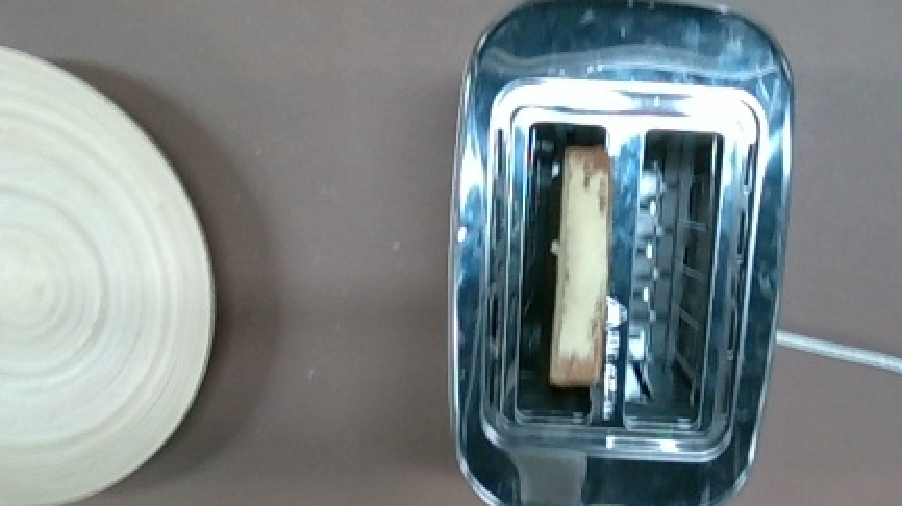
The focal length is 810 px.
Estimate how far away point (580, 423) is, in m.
0.39
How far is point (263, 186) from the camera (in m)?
0.54
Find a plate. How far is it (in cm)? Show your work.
Location: (53, 284)
Endpoints: (52, 67), (52, 504)
Apparent size = 504 - 67 = 437 px
True size ≈ 28.5 cm
Depth = focal length · true size / apparent size = 810 · 28.5 / 437 = 52.8 cm
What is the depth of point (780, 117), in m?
0.36
